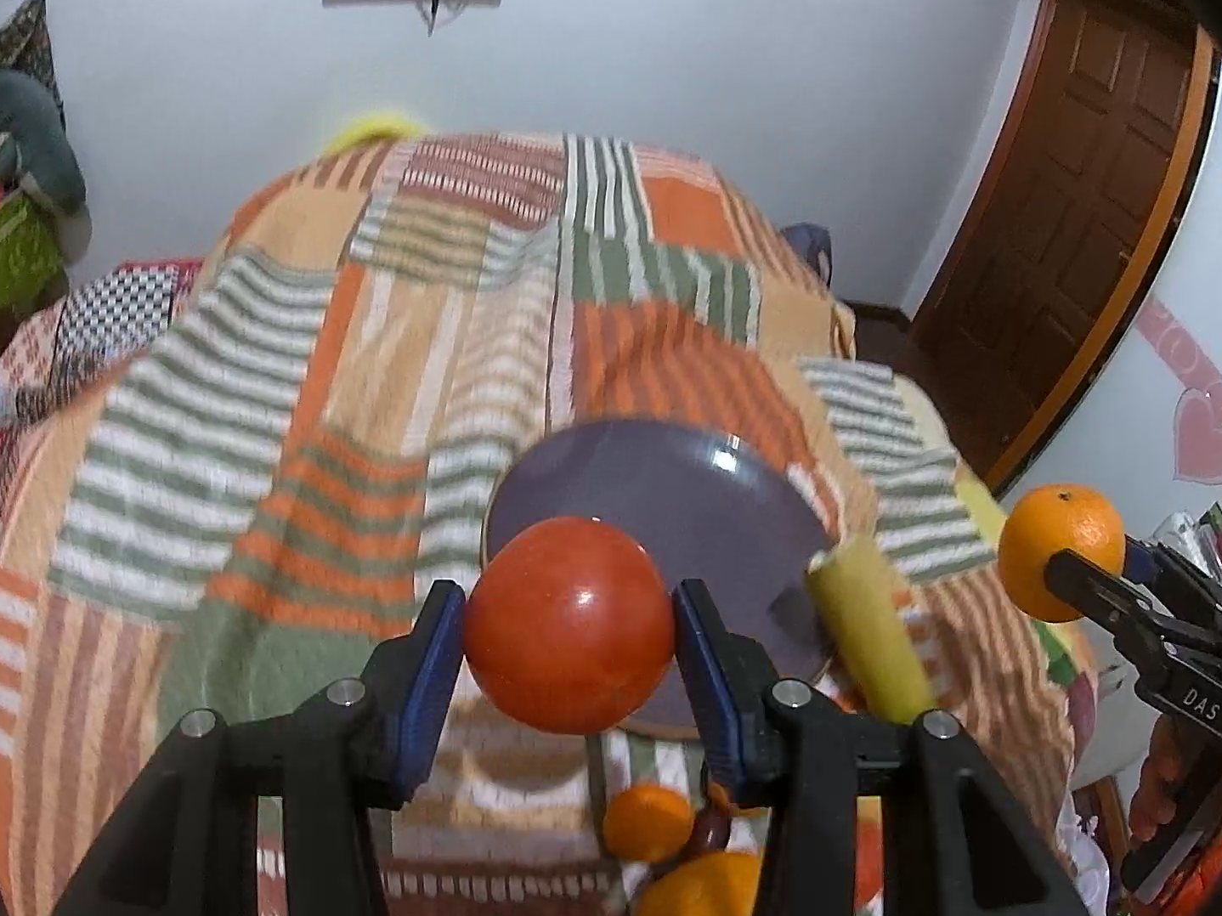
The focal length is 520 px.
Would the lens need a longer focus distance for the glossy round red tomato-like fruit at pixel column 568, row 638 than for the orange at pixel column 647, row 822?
no

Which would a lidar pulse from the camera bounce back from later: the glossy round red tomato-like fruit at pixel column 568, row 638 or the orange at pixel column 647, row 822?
the orange

